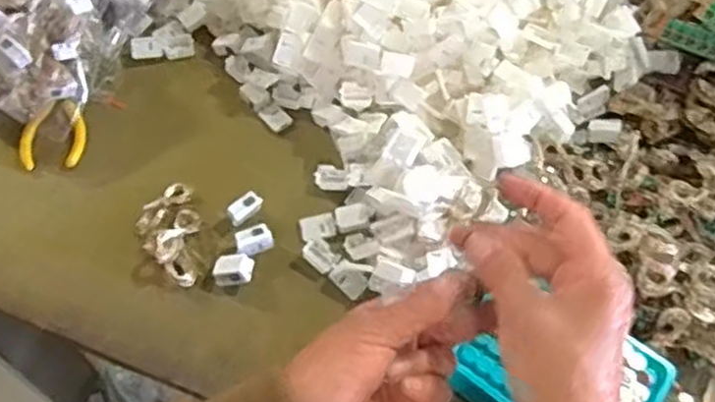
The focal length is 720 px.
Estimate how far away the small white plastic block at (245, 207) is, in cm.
56.6
